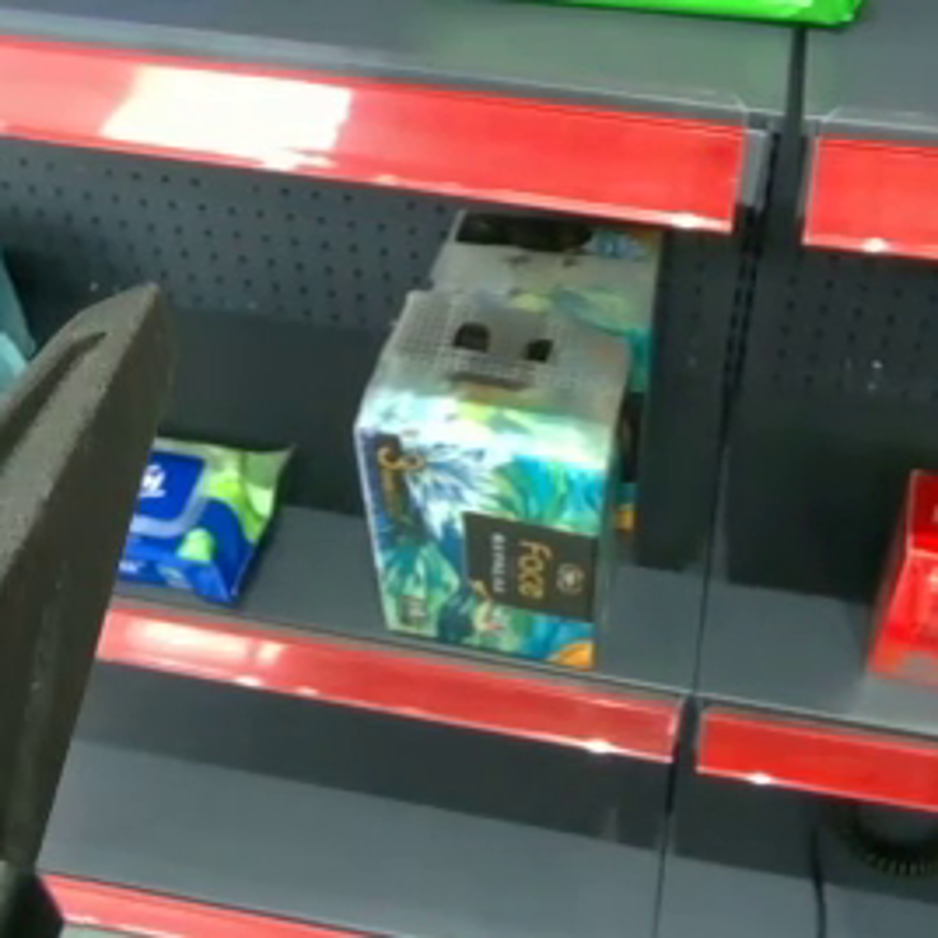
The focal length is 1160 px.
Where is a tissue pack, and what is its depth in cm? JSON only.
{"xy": [498, 386], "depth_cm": 57.4}
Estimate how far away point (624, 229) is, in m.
0.679
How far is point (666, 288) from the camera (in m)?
0.710
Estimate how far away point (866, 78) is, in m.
0.422
